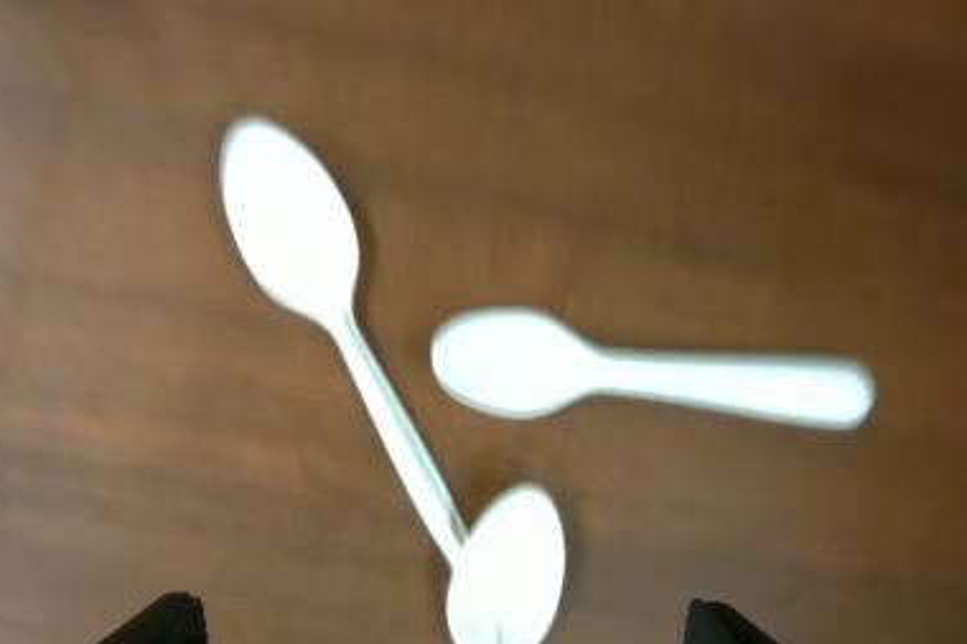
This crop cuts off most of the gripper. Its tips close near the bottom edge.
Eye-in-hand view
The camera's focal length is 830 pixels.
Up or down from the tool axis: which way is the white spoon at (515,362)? Down.
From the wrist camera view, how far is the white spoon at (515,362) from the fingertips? 19.3 cm.
